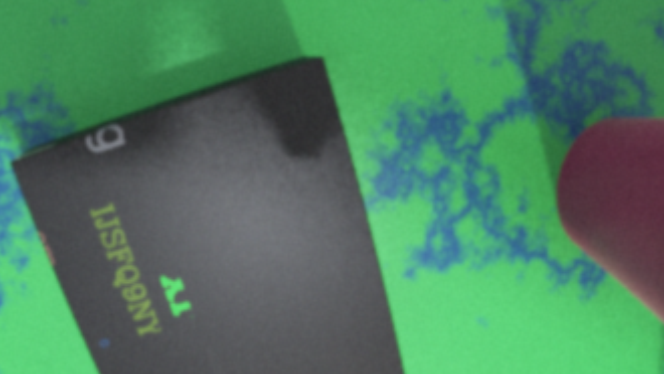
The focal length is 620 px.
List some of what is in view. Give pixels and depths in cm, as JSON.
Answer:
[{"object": "box", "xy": [220, 266], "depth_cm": 19.4}]

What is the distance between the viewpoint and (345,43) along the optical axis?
220 mm

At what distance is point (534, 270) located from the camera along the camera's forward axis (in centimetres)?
25.9

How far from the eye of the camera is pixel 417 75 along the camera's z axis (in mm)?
228

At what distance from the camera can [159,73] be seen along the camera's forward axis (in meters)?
0.207

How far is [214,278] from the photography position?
0.637 ft

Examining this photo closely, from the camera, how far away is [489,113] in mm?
238
